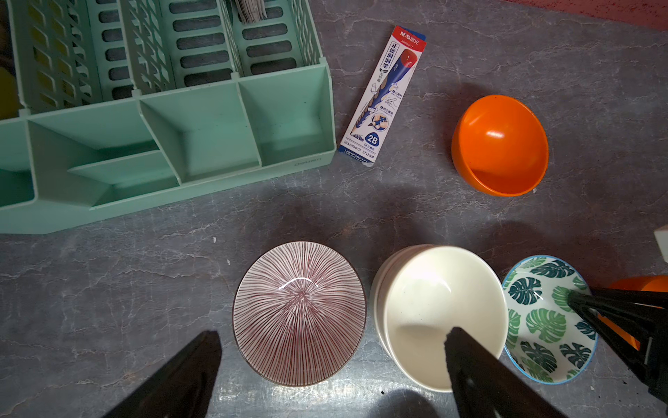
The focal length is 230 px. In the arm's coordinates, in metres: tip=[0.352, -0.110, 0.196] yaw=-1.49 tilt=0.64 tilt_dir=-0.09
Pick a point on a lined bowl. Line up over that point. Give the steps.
Lined bowl: pixel (299, 310)
Spot straight below the gripper: (313, 283)
Offset right in the image: about -0.013 m
Offset up in the image: about -0.026 m
Image right, in the arm's axes = (cos(yaw), sin(yaw)) = (cos(-1.49), sin(-1.49)) = (0.081, -0.997)
Image up, in the arm's axes = (-sin(yaw), cos(yaw)) = (0.997, 0.081)
Move = offset right * image right + offset up * image up = -0.013 * (0.081, -0.997) + (-0.026) * (0.997, 0.081) = (-0.027, 0.011) m
Target = tip + move = (0.352, -0.110) + (-0.027, 0.011) = (0.325, -0.099) m
Distance to move = sqrt((-0.027)^2 + 0.011^2) = 0.029 m
Already lined up (within 0.02 m)? 0.029 >= 0.02, so no
